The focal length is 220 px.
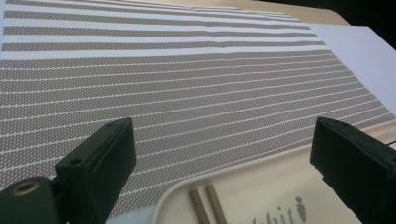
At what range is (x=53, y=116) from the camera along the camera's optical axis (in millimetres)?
172

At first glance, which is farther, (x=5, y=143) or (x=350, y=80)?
(x=350, y=80)

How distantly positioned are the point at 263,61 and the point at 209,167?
7.19 inches

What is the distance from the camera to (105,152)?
0.072 meters

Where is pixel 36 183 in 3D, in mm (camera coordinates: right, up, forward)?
(-47, -21, 63)

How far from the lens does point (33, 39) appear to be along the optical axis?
0.686 ft

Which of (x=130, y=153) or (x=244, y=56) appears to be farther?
(x=244, y=56)

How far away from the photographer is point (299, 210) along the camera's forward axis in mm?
177

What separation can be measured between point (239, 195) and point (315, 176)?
8.6 centimetres

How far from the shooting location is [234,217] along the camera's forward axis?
160 millimetres

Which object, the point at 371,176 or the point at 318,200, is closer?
the point at 371,176

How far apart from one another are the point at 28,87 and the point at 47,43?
0.056 metres

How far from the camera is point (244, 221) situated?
16.0 centimetres

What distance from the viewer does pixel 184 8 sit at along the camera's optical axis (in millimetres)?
326

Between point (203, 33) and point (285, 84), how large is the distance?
0.422 feet

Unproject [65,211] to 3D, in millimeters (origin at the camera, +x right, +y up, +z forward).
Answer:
(-39, -29, 63)

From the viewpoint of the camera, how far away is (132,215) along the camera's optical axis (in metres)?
0.145

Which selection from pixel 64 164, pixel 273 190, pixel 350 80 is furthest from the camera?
pixel 350 80

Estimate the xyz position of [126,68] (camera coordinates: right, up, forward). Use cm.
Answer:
(-7.3, 4.4, 22.0)

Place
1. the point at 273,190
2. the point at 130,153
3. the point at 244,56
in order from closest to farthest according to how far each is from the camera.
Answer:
the point at 130,153
the point at 273,190
the point at 244,56

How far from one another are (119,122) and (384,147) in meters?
0.098

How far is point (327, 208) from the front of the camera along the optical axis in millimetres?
186

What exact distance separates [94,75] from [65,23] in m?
0.080
